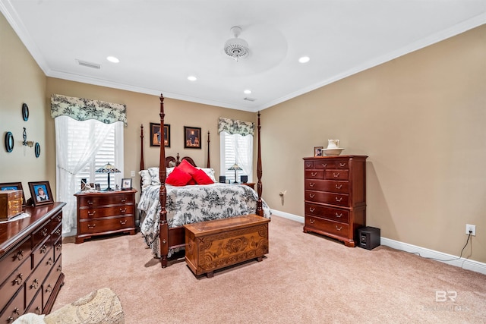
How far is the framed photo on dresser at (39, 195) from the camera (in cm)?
220.1
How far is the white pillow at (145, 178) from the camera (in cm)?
421.5
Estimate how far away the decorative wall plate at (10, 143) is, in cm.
232.6
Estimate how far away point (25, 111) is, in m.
2.742
